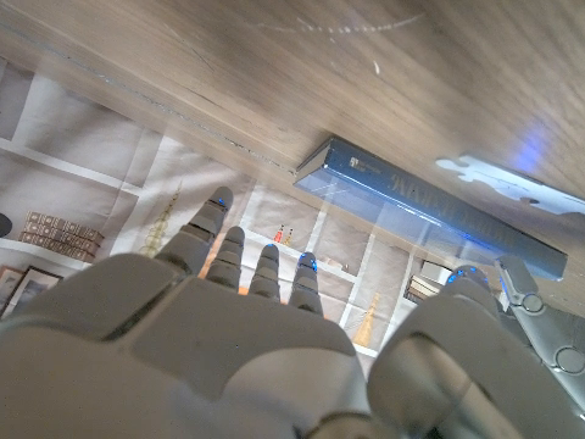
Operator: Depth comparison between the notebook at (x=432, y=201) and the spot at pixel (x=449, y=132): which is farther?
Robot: the notebook at (x=432, y=201)
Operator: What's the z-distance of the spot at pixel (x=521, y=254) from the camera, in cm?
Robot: approximately 21.3 cm
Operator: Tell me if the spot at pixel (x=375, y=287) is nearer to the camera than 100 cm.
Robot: yes
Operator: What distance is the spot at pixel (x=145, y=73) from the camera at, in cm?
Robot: approximately 25.5 cm
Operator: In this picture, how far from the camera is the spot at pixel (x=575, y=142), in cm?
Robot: approximately 10.6 cm
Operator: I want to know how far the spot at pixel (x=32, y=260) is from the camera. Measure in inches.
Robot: approximately 21.3 in
